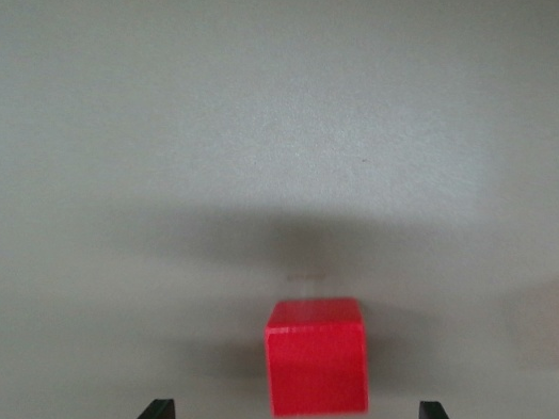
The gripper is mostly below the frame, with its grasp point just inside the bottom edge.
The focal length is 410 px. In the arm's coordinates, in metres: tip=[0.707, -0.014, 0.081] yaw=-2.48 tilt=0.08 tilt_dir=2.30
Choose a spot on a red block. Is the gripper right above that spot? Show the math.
Red block: at (316, 357)
Going straight down, the gripper lands at: (303, 360)
Offset right in the image ≈ 0.007 m
Offset up in the image ≈ 0.001 m
Image right, in the arm's axes = (cos(yaw), sin(yaw)) = (cos(-2.48), sin(-2.48)) = (-0.789, -0.614)
Image up, in the arm's axes = (-sin(yaw), cos(yaw)) = (0.614, -0.789)
Move = offset right * image right + offset up * image up = 0.007 * (-0.789, -0.614) + 0.001 * (0.614, -0.789) = (-0.005, -0.005) m
Target = tip + move = (0.707, -0.014) + (-0.005, -0.005) = (0.702, -0.019) m
Length of the move = sqrt((-0.005)^2 + (-0.005)^2) = 0.007 m
Lined up (within 0.02 m)? 0.007 < 0.02, so yes
